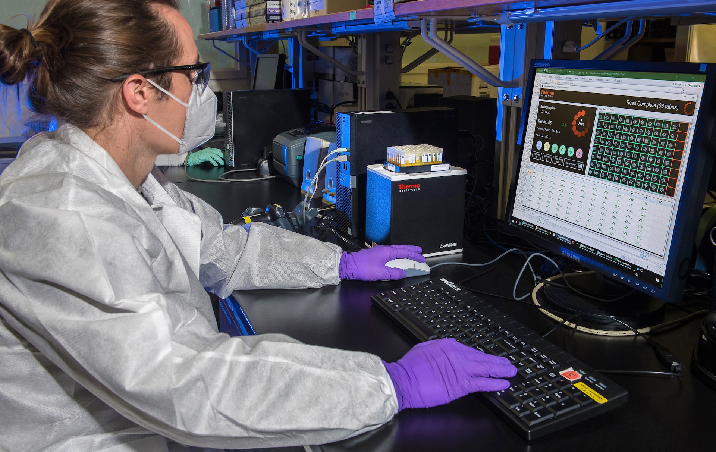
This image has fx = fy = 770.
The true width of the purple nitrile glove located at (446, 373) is 8 cm.
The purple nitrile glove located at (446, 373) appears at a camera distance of 103 cm.
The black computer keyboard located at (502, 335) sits 114 cm from the camera.
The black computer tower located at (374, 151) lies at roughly 163 cm from the camera.
